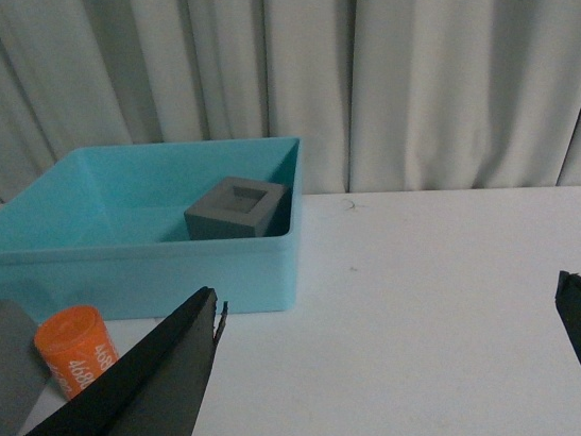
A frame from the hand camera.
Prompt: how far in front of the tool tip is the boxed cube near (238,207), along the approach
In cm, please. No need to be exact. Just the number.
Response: 33

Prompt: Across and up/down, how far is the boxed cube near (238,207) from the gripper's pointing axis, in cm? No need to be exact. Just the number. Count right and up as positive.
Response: (-12, -18)

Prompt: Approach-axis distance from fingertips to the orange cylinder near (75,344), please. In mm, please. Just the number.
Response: 138

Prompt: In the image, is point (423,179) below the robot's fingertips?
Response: no

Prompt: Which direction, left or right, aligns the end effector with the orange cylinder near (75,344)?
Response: left

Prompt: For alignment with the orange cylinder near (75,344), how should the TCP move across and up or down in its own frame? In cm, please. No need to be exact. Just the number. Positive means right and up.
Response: (-20, -18)

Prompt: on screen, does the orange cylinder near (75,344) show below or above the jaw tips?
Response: below

